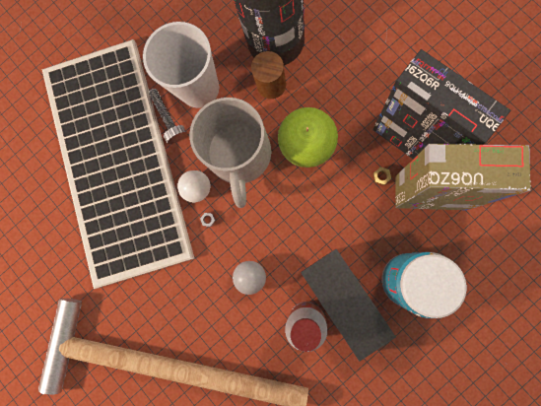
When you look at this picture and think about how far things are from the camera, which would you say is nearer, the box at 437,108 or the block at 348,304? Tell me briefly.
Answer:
Should be the box.
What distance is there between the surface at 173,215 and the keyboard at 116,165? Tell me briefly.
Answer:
Approximately 10.0 centimetres.
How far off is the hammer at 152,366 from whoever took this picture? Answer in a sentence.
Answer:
That's 58.5 centimetres.
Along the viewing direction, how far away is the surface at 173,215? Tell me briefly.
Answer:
61.4 centimetres, roughly.
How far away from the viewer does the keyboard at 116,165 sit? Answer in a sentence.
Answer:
The camera is 62.8 centimetres from the keyboard at 116,165.
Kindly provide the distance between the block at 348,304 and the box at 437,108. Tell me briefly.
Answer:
Best guess: 23.4 centimetres.
